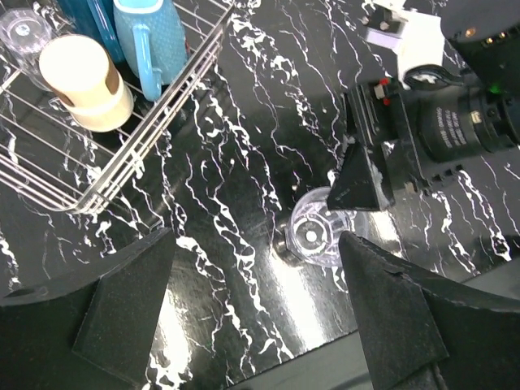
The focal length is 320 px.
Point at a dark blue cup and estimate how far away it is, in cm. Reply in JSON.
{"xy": [91, 16], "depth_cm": 35.9}
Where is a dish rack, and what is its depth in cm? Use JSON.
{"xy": [80, 184], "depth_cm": 39.9}
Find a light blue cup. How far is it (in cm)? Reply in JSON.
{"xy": [149, 28], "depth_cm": 32.7}
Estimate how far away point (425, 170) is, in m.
0.24
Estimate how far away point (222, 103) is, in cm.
44.4
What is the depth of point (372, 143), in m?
0.24
